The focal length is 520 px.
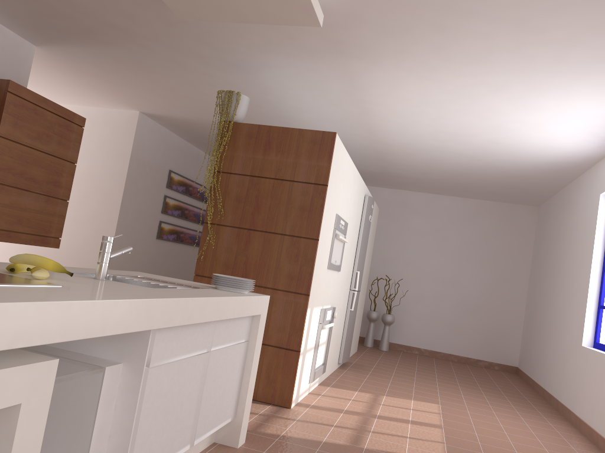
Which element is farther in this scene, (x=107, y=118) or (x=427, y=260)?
(x=427, y=260)

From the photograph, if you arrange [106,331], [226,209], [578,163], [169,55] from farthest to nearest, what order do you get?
[578,163], [169,55], [226,209], [106,331]

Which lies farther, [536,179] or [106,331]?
[536,179]

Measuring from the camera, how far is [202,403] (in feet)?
7.45

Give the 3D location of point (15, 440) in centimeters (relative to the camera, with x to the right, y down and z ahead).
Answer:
(-66, 49, 120)

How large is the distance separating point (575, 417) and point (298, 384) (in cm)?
268

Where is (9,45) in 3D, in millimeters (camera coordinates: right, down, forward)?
(-2393, -1477, 4275)

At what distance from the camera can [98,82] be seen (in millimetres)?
5314

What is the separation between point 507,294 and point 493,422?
3.90 meters

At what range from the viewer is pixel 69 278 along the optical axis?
1.86 m

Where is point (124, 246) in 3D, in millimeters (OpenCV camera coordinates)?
(-2138, 238, 6287)

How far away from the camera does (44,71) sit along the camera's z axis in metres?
5.24

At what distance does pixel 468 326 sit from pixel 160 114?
5.33m

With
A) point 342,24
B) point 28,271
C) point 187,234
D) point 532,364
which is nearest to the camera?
point 28,271

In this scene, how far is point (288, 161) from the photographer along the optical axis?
3875 millimetres

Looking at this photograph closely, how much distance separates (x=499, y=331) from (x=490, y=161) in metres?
3.16

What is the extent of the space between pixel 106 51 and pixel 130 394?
348 centimetres

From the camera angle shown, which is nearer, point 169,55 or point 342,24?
point 342,24

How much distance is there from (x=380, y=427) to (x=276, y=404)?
73 cm

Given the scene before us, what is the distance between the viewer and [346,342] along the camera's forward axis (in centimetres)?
566

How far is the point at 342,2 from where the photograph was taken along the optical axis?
9.75 ft

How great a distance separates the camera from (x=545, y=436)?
4117 millimetres

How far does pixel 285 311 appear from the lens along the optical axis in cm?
374
